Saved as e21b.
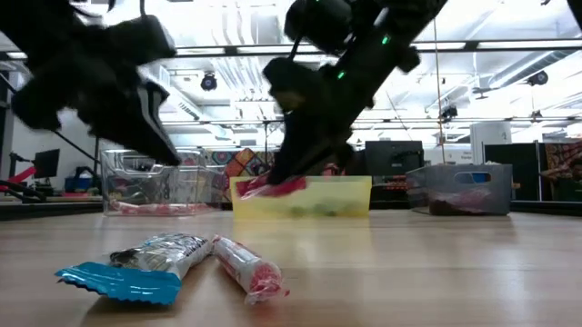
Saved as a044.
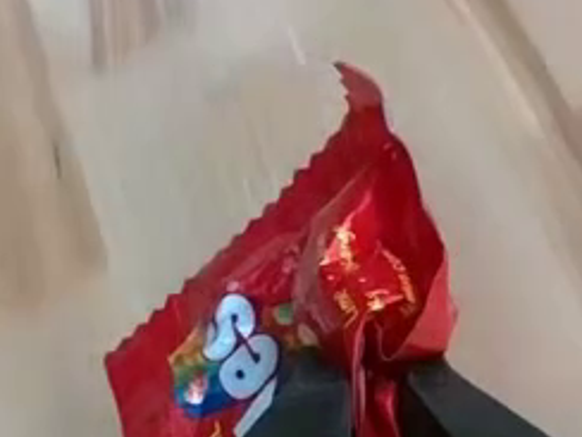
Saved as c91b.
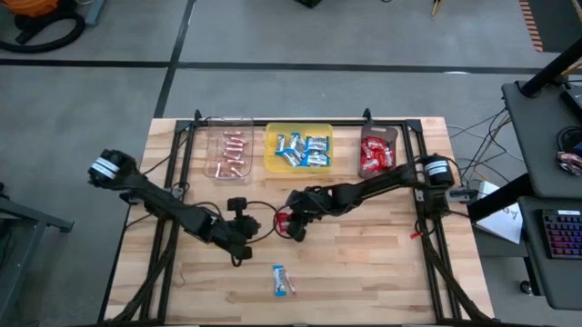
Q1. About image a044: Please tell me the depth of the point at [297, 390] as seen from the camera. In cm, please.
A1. 8.9 cm

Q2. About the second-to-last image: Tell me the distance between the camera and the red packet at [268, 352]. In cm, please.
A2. 11.1 cm

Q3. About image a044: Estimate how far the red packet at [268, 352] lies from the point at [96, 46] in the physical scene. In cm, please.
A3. 11.5 cm

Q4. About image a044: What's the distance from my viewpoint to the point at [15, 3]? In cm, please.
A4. 21.0 cm

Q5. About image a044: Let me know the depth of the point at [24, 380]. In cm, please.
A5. 17.6 cm

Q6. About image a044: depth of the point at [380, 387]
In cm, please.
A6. 9.6 cm

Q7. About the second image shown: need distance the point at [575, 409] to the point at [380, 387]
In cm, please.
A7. 6.1 cm

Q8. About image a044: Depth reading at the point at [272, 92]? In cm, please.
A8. 17.8 cm

